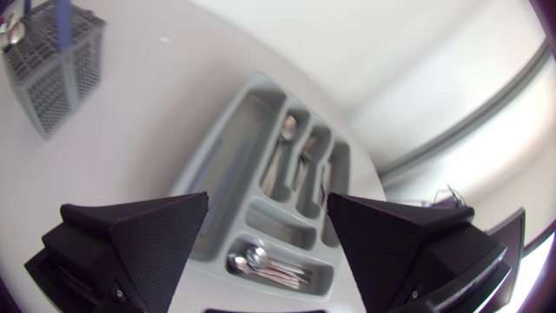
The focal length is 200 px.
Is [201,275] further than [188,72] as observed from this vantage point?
No

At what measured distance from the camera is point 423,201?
2.963 feet

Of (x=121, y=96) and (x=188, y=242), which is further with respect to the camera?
(x=121, y=96)

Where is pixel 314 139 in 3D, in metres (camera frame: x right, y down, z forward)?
(0.098, -0.016, 0.435)

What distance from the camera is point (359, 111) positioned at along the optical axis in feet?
2.364

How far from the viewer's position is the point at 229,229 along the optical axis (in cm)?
21.9

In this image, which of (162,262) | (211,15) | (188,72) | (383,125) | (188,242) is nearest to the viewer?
(162,262)

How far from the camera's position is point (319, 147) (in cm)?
42.0

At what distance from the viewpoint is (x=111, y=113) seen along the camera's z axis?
22.7 centimetres

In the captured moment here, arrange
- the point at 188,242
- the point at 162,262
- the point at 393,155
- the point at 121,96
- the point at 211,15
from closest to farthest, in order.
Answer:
the point at 162,262 → the point at 188,242 → the point at 121,96 → the point at 211,15 → the point at 393,155

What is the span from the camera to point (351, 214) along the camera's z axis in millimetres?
78

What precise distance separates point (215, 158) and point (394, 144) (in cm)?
82.5

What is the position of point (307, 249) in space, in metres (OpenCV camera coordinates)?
(0.055, 0.155, 0.264)

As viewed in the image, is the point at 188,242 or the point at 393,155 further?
the point at 393,155

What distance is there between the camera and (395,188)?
2.976 feet

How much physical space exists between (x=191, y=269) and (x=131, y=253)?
0.690 feet

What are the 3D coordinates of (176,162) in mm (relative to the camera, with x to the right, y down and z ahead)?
(-134, 22, 261)

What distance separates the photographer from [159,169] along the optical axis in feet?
0.788

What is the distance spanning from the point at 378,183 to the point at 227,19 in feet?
2.460

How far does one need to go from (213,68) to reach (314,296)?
1.564ft

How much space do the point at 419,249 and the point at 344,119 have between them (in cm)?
66.1

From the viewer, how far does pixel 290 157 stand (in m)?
0.362

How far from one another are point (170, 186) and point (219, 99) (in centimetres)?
19.7
